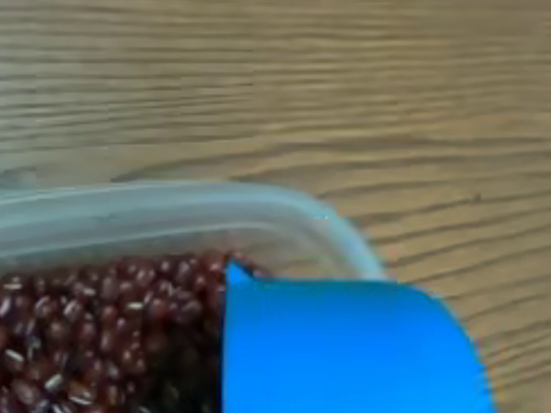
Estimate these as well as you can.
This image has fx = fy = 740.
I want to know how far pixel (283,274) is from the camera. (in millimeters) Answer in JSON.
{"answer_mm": 211}
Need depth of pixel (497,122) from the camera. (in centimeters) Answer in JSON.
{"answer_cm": 33.7}
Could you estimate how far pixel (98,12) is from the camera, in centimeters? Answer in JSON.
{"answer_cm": 25.1}
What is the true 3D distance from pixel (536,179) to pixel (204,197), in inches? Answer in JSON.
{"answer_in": 8.5}
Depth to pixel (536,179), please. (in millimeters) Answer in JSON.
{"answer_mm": 343}
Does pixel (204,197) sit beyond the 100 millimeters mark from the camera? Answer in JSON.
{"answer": true}
